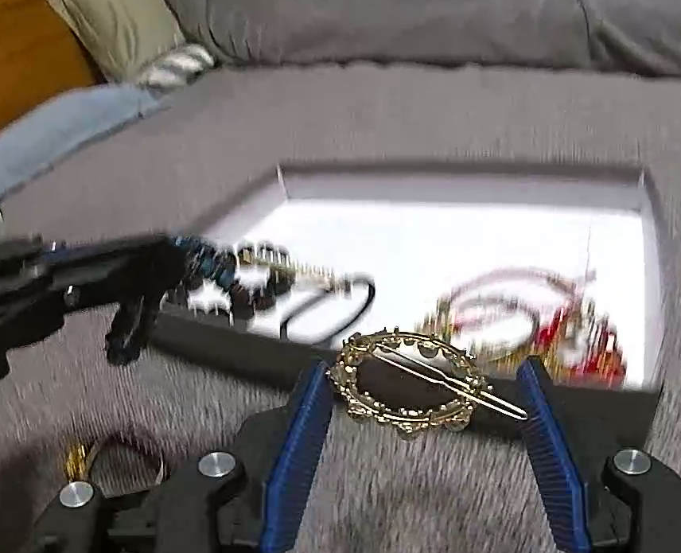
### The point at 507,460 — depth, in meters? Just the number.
0.17

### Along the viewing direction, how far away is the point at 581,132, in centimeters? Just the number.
42

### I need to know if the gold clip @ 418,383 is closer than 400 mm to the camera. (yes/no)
yes

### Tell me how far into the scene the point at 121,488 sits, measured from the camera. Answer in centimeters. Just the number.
19

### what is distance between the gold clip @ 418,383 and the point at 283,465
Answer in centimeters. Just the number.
8

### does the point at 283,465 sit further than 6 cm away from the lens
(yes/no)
yes

